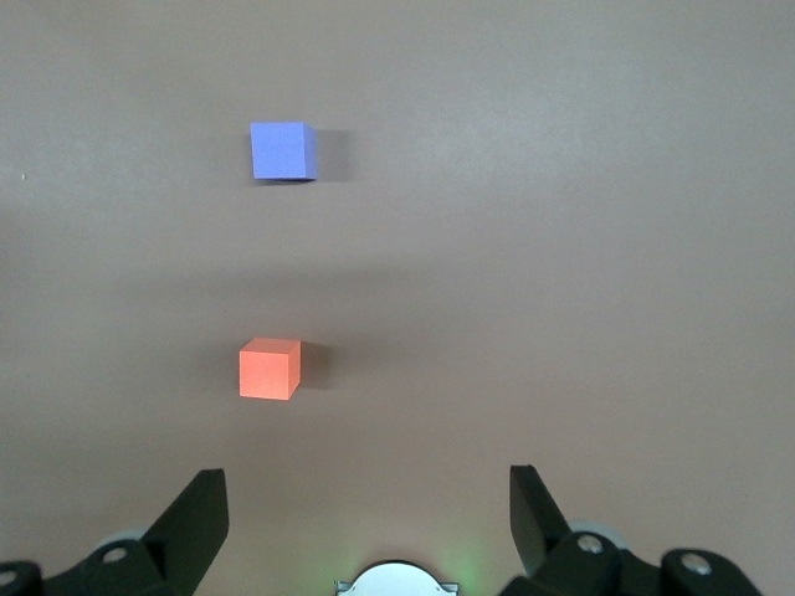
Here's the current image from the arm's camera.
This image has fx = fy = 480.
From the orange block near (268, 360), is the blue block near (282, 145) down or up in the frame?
Up.
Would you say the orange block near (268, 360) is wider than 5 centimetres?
Yep.
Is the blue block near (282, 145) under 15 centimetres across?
Yep.
